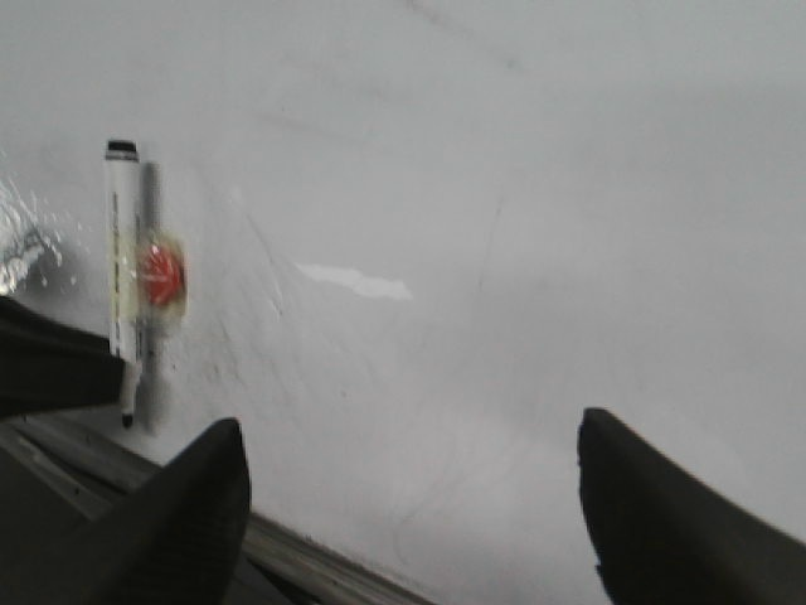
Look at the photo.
Which way should I jog the tool to line it up with the marker at pixel [121, 241], left or right?
Answer:
left
Quick check: fingertips to the marker at pixel [121, 241], along the approach axis, how far in inches?
Answer:
8.5
